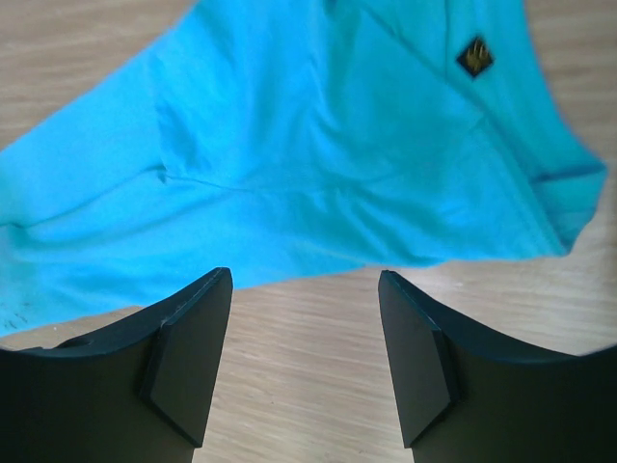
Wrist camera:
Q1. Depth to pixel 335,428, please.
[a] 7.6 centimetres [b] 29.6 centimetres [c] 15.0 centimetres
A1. [b] 29.6 centimetres

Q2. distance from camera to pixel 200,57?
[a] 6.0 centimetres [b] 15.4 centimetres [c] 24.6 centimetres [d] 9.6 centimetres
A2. [c] 24.6 centimetres

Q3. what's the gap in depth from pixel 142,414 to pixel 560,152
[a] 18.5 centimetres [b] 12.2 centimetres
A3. [b] 12.2 centimetres

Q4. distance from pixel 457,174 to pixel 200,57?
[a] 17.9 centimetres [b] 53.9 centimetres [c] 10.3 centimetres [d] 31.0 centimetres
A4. [a] 17.9 centimetres

